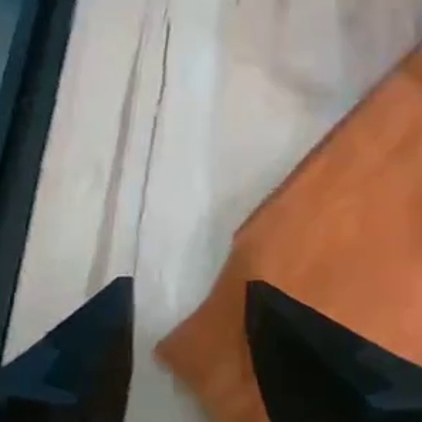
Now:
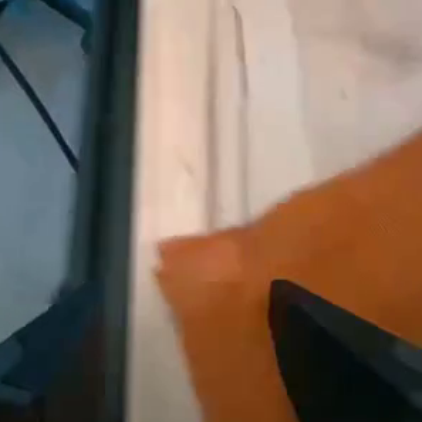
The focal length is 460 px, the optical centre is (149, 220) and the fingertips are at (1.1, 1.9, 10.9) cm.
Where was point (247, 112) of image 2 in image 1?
[160, 123]
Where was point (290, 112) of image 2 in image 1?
[199, 131]
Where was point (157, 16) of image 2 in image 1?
[90, 9]
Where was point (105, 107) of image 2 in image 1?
[25, 89]
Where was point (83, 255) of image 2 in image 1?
out of view
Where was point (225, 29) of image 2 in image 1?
[154, 35]
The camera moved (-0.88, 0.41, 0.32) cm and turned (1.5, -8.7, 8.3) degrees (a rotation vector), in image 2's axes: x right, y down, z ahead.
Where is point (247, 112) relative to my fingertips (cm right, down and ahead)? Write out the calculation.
Same point in image 1: (160, 123)
Lens distortion: small
With the camera's turn undone = (160, 123) rotated by (-1.5, 8.7, -8.3) degrees = (217, 129)
Parallax in x = 217 - 247 = -30 px
Pixels from centre = 217 - 149 = 68 px
Depth = (focal length * move right - pixels from centre * move ahead) / parallax = (460 * (-0.88) - 68 * 0.32) / (-30) = (-404.8 - 21.76) / (-30) = -426.56 / (-30) = 14.2 cm
Right of the camera = (x - centre x) * depth / focal length = (247 - 149) * 14.2 / 460 = 3.0 cm
Down from the camera = (y - centre y) * depth / focal length = (112 - 220) * 14.2 / 460 = -3.3 cm
From the fingertips = (right, down, depth) - fingertips = (3.0, -3.3, 14.2) - (1.1, 1.9, 10.9) = (1.9, -5.2, 3.3) cm
Between the fingers? no
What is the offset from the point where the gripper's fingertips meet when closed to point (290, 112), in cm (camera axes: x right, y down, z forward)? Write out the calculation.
Same point in image 1: (199, 131)
Lens distortion: small
With the camera's turn undone = (199, 131) rotated by (-1.5, 8.7, -8.3) degrees = (258, 130)
Parallax in x = 258 - 290 = -32 px
Pixels from centre = 258 - 149 = 109 px
Depth = (focal length * move right - pixels from centre * move ahead) / parallax = (460 * (-0.88) - 109 * 0.32) / (-32) = (-404.8 - 34.88) / (-32) = -439.68 / (-32) = 13.7 cm
Right of the camera = (x - centre x) * depth / focal length = (290 - 149) * 13.7 / 460 = 4.2 cm
Down from the camera = (y - centre y) * depth / focal length = (112 - 220) * 13.7 / 460 = -3.2 cm
From the fingertips = (right, down, depth) - fingertips = (4.2, -3.2, 13.7) - (1.1, 1.9, 10.9) = (3.1, -5.1, 2.8) cm
Between the fingers? no
